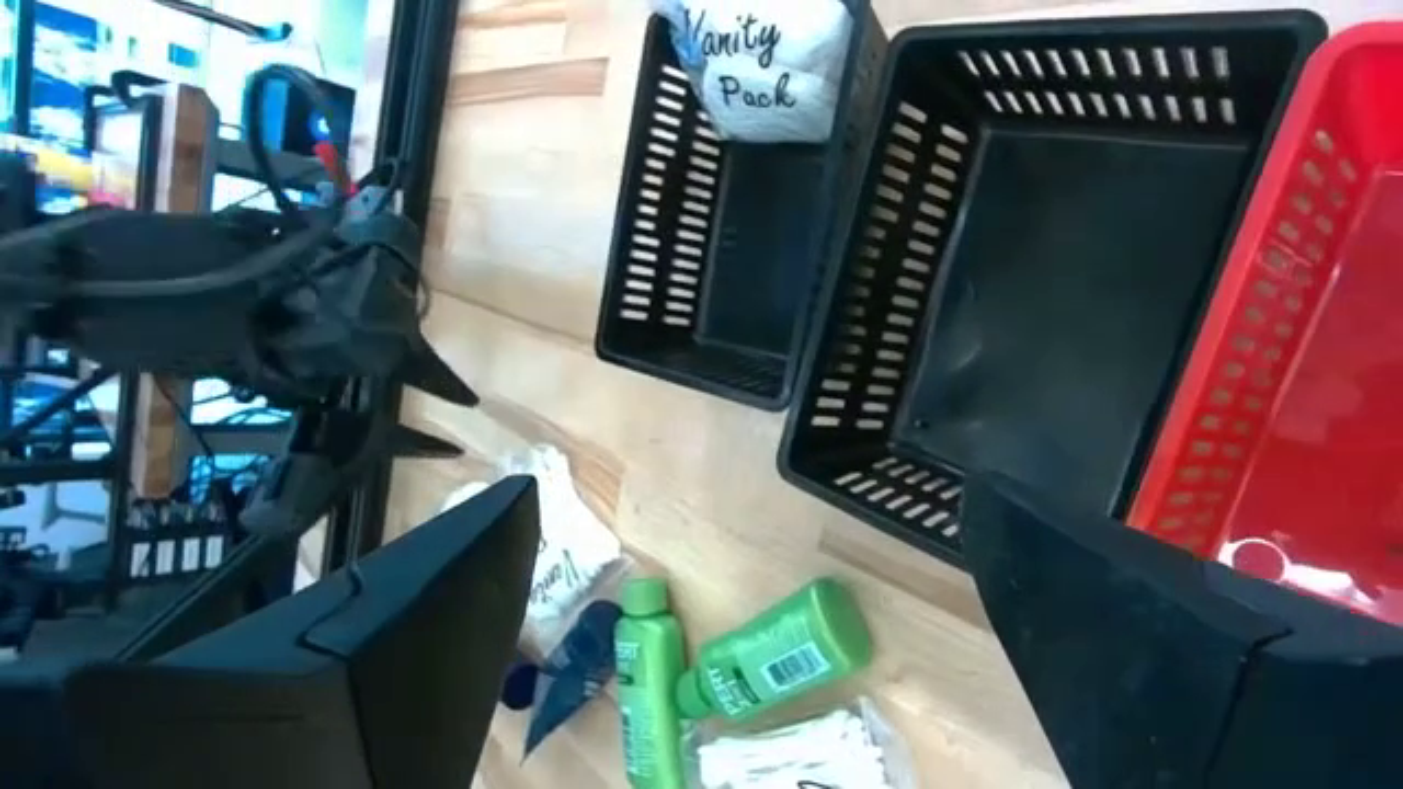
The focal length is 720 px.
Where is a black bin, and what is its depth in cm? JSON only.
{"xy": [724, 220], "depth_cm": 34.4}
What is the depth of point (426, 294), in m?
0.548
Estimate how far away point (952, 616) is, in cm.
26.5
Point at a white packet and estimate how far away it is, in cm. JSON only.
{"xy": [582, 562], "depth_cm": 41.4}
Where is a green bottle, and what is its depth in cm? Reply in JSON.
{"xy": [801, 645], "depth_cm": 28.0}
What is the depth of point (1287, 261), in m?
0.174
